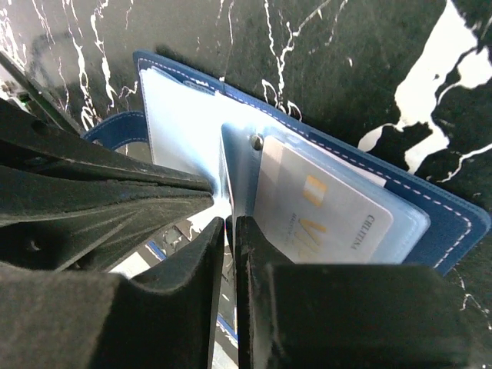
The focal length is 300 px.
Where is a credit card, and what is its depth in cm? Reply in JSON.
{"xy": [310, 214], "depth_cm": 11.7}
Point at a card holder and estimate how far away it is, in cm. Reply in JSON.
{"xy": [460, 223], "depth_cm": 8.4}
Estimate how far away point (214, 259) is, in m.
0.117
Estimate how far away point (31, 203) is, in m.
0.098
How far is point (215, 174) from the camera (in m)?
0.152
